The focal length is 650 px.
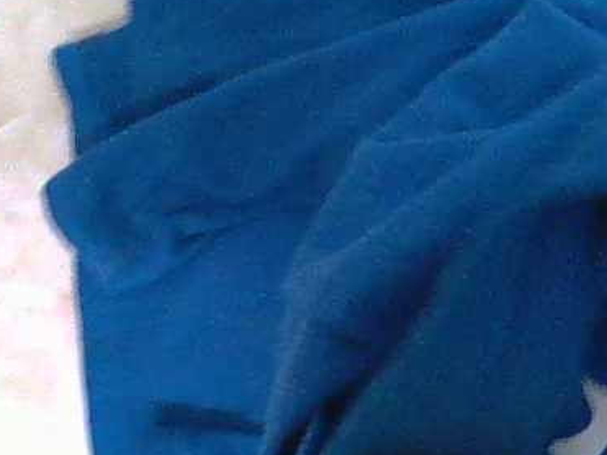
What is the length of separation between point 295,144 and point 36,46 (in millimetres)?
105

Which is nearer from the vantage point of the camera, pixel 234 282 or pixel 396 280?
pixel 396 280

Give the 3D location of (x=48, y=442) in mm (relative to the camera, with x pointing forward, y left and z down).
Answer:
(223, 93, 79)

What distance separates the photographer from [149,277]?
0.207 metres

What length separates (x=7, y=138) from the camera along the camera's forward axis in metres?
0.228

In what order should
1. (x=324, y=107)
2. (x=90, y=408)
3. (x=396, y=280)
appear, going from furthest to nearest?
1. (x=90, y=408)
2. (x=324, y=107)
3. (x=396, y=280)

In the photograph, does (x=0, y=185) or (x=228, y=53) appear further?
(x=0, y=185)

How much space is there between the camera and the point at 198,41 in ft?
0.668

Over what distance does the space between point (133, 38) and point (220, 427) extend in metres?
0.128

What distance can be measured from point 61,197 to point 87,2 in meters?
0.069

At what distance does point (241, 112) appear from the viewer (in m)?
0.190

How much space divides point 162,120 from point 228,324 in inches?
2.57

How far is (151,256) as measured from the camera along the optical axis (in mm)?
203

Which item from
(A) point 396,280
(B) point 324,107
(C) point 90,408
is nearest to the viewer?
(A) point 396,280

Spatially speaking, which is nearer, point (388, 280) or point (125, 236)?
point (388, 280)

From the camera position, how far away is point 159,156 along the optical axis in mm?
193

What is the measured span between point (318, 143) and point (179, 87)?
0.166 ft

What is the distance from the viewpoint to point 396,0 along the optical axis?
187 mm

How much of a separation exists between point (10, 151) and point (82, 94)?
0.038 meters

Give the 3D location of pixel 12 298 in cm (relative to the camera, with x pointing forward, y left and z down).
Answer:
(22.8, 10.6, 2.6)

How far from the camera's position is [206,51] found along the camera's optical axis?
7.98 inches

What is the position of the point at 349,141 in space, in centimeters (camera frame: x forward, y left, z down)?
(18.5, -1.3, -2.4)

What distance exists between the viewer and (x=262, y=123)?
189 mm
